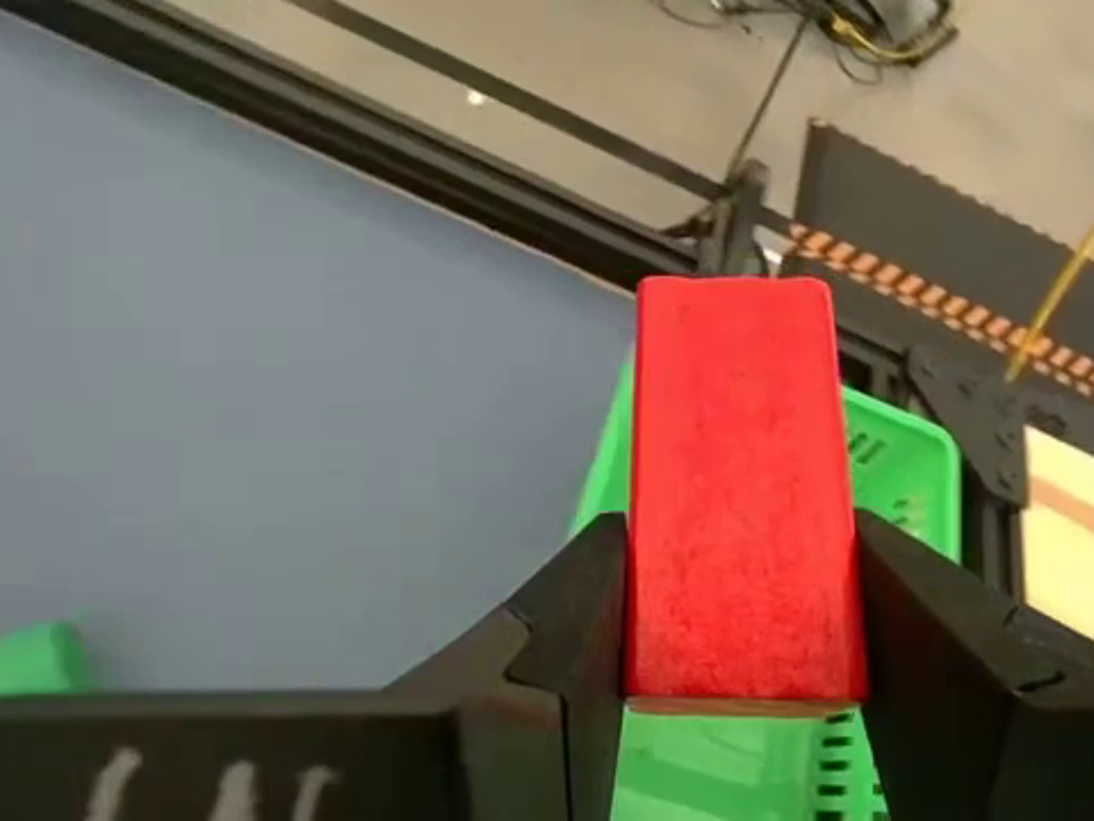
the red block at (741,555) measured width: 0.029 m
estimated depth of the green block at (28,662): 0.166 m
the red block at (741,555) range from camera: 0.092 m
